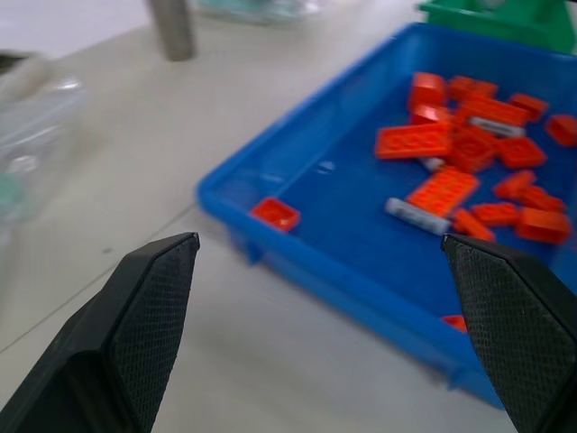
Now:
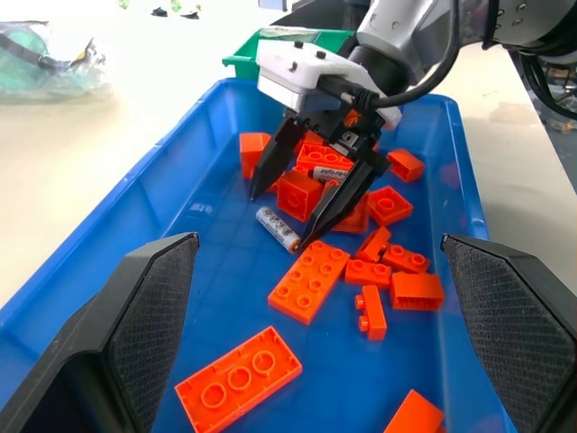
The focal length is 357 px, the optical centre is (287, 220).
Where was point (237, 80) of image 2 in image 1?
[426, 26]
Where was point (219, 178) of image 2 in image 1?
[389, 106]
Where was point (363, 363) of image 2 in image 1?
hidden
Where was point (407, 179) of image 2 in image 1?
[567, 141]
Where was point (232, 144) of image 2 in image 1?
[404, 82]
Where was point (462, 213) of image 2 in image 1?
out of view
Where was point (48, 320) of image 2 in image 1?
[269, 158]
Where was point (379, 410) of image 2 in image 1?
hidden
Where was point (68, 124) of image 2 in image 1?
[270, 44]
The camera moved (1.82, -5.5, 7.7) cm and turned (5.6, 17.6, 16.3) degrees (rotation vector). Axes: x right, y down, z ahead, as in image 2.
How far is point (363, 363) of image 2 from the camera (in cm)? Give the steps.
Match in image 1: hidden, so can't triangulate
Depth ≈ 19.9 cm
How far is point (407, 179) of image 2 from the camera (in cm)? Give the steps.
Match in image 1: (567, 141)
Lens distortion: small
Corrected for the turn = (567, 141) rotated by (-5.6, -17.6, -16.3) degrees = (396, 137)
Parallax in y = 137 − 179 = -42 px
Pixels from centre = 137 − 220 = -83 px
Depth = (focal length × move down − pixels from centre × move ahead) ÷ parallax = (357 × (-5.5) − (-83) × 7.7) ÷ (-42) = (-1963.5 − (-639.1)) ÷ (-42) = -1324.4 ÷ (-42) = 31.5 cm
